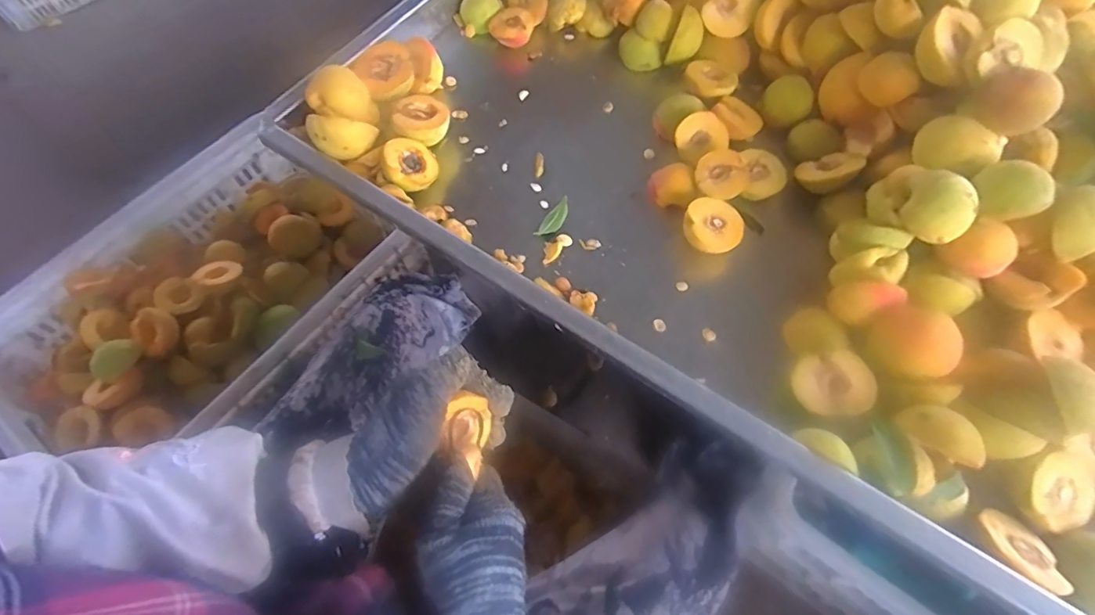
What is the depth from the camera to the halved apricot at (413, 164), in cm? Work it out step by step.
Edge pixels: (381, 165), (439, 165)
True size parallel to the image plane ≈ 6.4 cm
Apparent size = 439 - 381 = 58 px
Focal length ≈ 510 px
Distance from the camera = focal length · true size / apparent size = 510 · 6.4 / 58 = 56.3 cm
